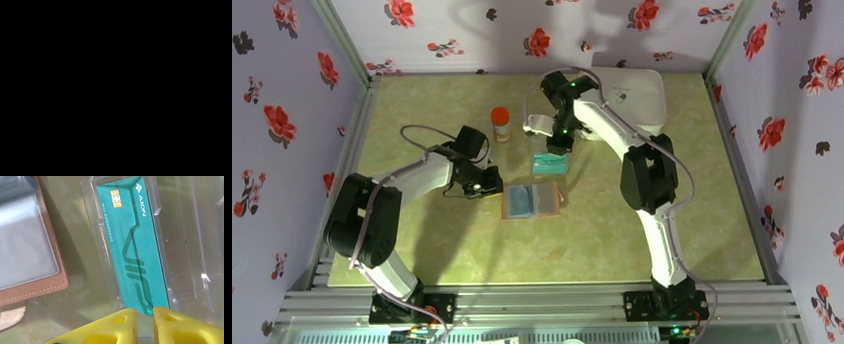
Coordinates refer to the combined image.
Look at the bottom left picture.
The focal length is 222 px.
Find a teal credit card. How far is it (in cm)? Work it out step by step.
Pixel: (131, 242)
Endpoints: (119, 179), (147, 315)
Span in pixels = sqrt((147 - 119)^2 + (315 - 179)^2) = 139 px
True span: about 9.1 cm
Depth = focal length * true span / span in pixels = 222 * 9.1 / 139 = 14.5 cm
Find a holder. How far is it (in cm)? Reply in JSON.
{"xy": [27, 293], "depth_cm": 16.8}
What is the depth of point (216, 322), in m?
0.19
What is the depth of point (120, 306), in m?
0.18
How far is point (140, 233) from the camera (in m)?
0.13
